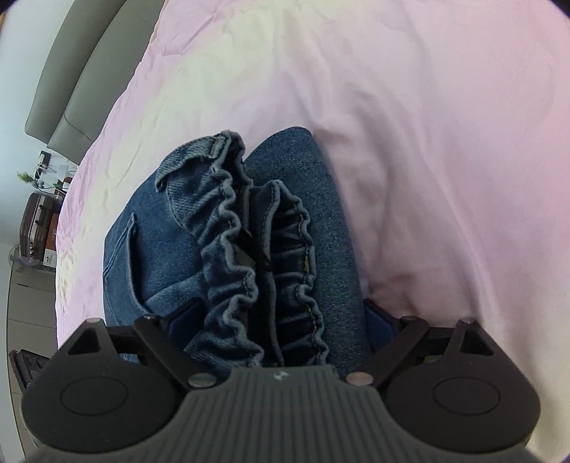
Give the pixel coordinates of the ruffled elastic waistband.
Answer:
(249, 256)

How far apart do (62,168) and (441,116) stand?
74.16 inches

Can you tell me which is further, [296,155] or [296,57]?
[296,57]

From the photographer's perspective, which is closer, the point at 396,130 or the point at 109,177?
the point at 396,130

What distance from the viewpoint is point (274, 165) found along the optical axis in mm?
135

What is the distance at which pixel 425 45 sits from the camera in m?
0.106

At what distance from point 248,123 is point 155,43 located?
565mm

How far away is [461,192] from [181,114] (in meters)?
0.312

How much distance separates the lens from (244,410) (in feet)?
0.149

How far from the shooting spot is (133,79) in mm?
549

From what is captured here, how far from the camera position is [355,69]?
0.140m

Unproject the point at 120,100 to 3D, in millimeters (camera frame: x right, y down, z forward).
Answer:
(-460, -399, 584)

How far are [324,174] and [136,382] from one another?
115 mm

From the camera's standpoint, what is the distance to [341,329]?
103 mm

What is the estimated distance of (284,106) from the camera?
174 millimetres

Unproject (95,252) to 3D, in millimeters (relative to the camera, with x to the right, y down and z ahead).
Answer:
(-381, 28, 450)

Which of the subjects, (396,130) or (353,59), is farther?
(353,59)

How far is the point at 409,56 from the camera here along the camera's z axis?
0.114 meters
